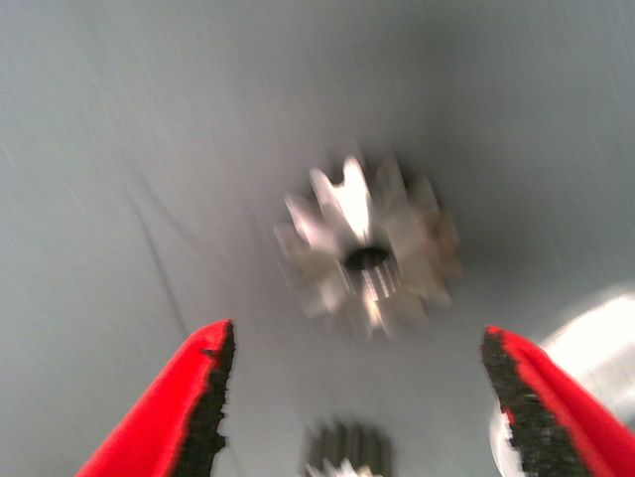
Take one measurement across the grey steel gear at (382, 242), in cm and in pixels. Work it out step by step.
Physical size: about 6.3 cm
Opposite edges: (286, 276), (450, 219)
Size in pixels = sqrt((450 - 286)^2 + (276 - 219)^2) = 174 px
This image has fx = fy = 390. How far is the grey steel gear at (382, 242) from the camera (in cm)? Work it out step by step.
Depth = focal length * physical size / size in pixels = 390 * 6.3 / 174 = 14.1 cm
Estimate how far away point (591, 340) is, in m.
0.141
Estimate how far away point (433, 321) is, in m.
0.151
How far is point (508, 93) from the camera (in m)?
0.115
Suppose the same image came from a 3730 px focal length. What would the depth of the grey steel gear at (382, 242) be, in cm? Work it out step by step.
Depth = focal length * physical size / size in pixels = 3730 * 6.3 / 174 = 135.1 cm
